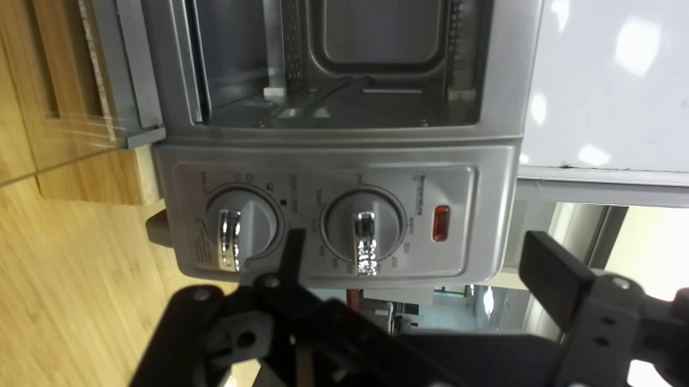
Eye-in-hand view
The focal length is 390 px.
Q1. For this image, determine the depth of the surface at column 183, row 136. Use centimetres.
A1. approx. 19.4 centimetres

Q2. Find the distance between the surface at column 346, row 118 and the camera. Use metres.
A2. approx. 0.200 metres

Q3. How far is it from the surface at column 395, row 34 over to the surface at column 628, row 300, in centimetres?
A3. approx. 31.7 centimetres

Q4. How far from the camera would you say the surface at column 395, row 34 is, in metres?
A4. approx. 0.367 metres

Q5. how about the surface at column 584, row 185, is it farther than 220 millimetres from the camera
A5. yes

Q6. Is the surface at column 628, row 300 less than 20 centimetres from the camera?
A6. yes

